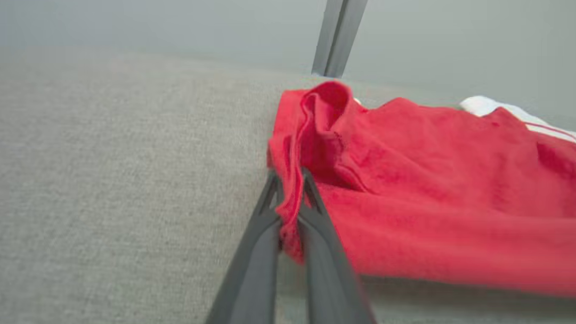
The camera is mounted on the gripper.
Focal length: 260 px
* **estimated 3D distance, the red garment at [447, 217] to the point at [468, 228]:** 13 millimeters
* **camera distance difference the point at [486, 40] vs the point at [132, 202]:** 419 millimeters
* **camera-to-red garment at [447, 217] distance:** 146 millimeters
